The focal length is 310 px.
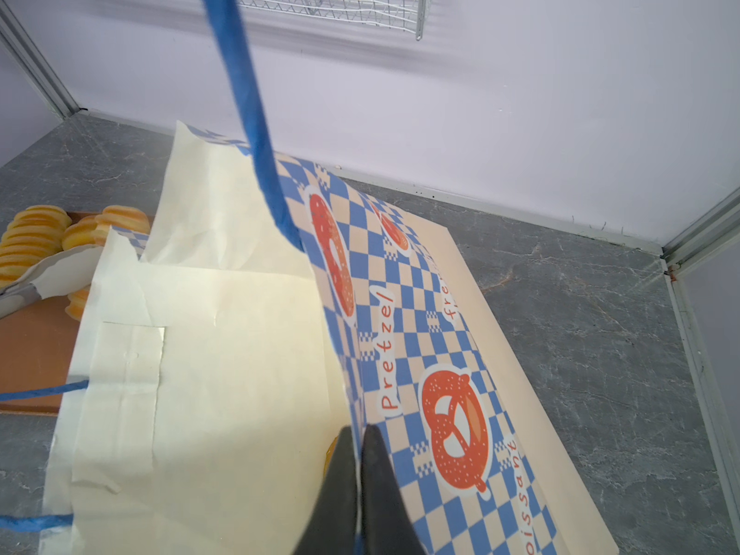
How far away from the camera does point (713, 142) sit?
40.1 centimetres

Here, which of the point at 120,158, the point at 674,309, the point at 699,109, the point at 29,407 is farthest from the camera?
the point at 120,158

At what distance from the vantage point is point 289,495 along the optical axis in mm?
207

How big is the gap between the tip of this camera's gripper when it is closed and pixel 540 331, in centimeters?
39.4

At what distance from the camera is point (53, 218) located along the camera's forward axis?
431 mm

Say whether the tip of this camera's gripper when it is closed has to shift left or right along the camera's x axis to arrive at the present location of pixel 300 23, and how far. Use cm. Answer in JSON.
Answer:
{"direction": "left", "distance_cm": 9.1}

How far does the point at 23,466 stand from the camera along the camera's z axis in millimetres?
310

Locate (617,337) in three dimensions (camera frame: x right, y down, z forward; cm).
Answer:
(32.0, 7.2, 42.0)

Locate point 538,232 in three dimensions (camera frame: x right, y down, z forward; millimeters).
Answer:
(266, -68, 504)

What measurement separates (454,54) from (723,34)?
26.4 cm

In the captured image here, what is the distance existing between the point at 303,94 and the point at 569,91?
37.4 cm

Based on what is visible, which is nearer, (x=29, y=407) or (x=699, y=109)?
(x=29, y=407)

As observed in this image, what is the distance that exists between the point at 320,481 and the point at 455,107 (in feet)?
1.58

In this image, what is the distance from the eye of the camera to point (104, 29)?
492mm

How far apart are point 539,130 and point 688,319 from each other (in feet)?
1.05

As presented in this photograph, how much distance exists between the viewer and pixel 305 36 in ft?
1.39

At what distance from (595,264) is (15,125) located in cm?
107.2

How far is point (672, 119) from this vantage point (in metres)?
0.39

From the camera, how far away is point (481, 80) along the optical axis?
412 millimetres

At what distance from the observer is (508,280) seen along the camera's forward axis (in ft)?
1.49

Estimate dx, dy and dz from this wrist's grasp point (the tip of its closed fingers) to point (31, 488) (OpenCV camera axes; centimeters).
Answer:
(-33.1, 14.8, 20.6)

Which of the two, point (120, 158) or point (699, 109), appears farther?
point (120, 158)

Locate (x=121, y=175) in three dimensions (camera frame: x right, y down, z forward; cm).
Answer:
(-43.9, -16.9, 52.5)

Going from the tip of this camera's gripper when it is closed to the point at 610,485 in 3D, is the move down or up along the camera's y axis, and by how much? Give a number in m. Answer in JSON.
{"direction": "down", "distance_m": 0.151}

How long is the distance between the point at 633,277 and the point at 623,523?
303 millimetres

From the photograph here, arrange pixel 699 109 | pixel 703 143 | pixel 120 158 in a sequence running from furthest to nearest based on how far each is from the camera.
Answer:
pixel 120 158, pixel 703 143, pixel 699 109

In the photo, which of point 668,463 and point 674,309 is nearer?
point 668,463
